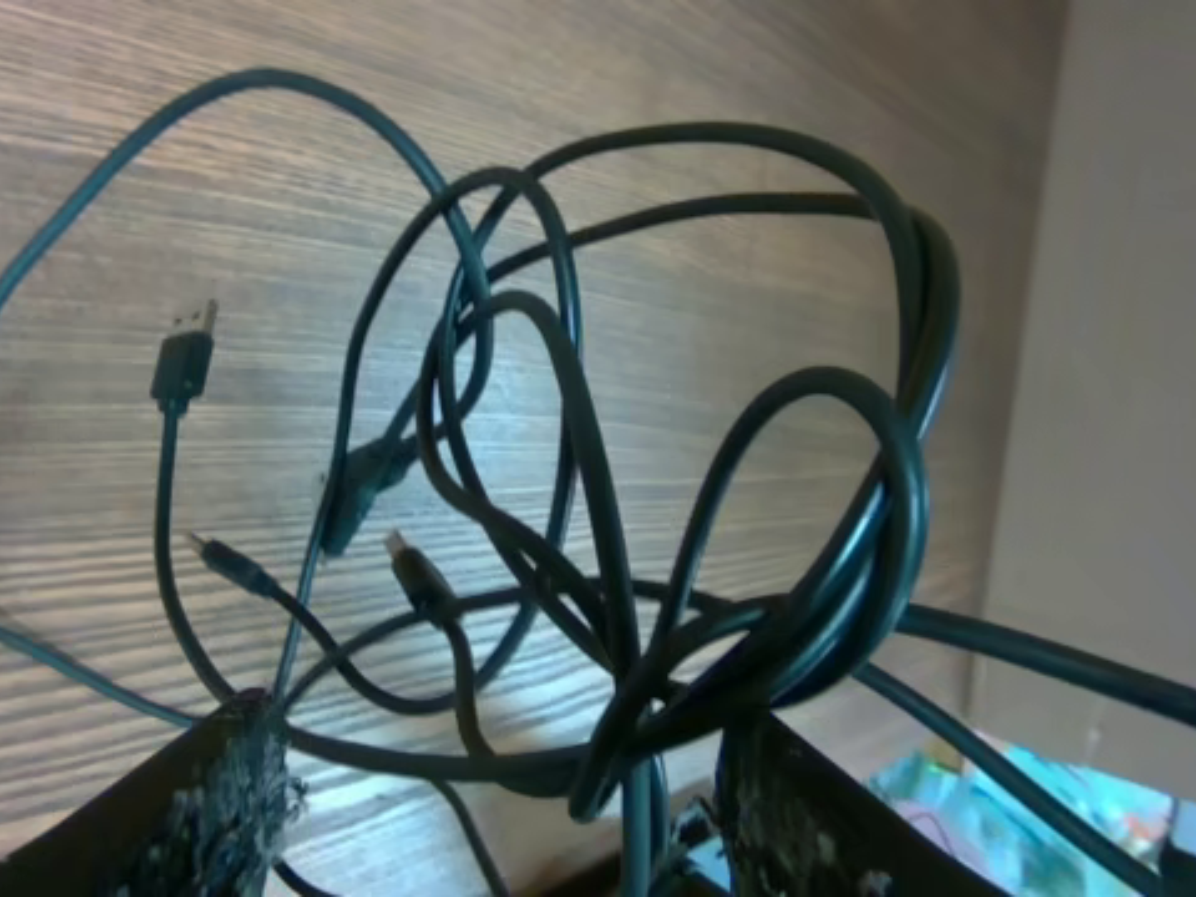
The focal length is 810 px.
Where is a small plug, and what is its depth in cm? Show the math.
Pixel: (188, 347)
Opposite edges: (172, 411), (196, 309)
Span in pixels = sqrt((196 - 172)^2 + (411 - 309)^2) = 105 px
Physical span ≈ 3.7 cm
Distance from the camera = focal length * physical span / span in pixels = 810 * 3.7 / 105 = 28.5 cm
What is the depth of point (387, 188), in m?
0.325
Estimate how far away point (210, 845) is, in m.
0.074
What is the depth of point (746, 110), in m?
0.466
